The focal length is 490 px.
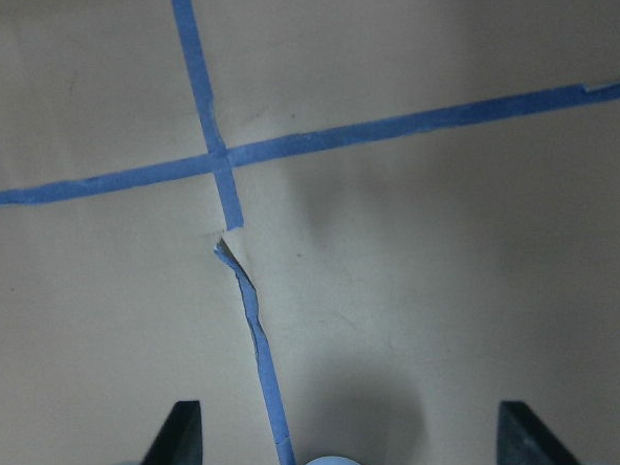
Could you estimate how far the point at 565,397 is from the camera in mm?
260

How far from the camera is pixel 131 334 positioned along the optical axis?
288mm

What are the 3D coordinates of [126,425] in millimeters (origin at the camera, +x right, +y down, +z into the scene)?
(-117, 123, 306)

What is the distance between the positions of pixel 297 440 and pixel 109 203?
6.95 inches

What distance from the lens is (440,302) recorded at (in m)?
0.256

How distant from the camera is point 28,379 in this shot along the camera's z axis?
30.8 centimetres

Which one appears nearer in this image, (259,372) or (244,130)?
(244,130)

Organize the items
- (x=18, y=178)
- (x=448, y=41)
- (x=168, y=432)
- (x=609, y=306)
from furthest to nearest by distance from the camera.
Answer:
(x=18, y=178), (x=609, y=306), (x=448, y=41), (x=168, y=432)

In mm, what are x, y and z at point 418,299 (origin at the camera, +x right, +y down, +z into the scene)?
(57, 35, 257)

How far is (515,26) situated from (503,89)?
27 mm

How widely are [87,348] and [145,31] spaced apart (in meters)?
0.186

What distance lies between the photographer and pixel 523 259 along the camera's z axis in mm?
244

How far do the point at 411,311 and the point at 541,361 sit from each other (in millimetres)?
74

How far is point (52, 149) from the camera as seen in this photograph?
0.863 feet

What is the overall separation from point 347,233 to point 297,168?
0.042 meters

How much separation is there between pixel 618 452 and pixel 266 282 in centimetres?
21.5

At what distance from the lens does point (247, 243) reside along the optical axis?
0.263 m

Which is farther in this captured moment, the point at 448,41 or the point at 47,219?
the point at 47,219

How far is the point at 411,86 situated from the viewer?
0.755 ft

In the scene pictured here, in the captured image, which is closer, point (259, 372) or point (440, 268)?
point (440, 268)

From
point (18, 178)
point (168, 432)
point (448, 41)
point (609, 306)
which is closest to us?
point (168, 432)

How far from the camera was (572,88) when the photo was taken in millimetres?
221

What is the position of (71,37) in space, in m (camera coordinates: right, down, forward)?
(-0.120, -0.099, 0.245)
